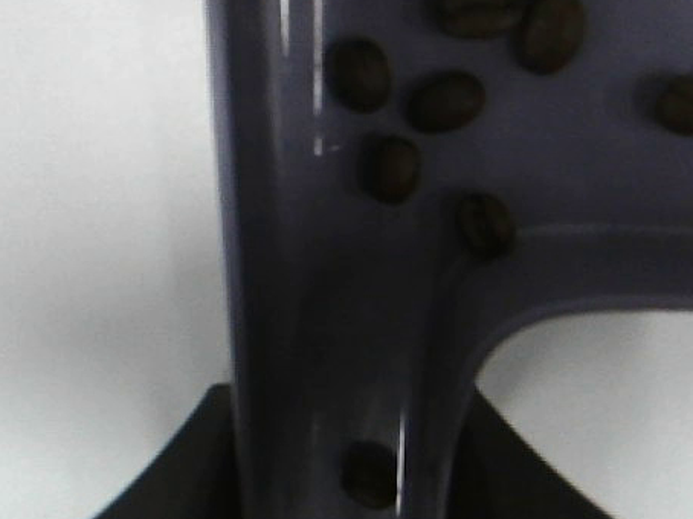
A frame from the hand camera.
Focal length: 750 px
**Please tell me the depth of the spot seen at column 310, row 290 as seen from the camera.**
11.8 cm

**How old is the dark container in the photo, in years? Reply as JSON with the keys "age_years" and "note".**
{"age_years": null, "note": "The photo can't show how old it is."}

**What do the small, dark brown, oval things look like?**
They look like coffee beans.

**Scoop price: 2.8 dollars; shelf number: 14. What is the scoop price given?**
The scoop price given is 2.8 dollars.

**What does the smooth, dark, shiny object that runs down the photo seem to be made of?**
It seems to be made of plastic.

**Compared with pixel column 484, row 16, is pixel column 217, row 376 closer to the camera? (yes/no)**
no

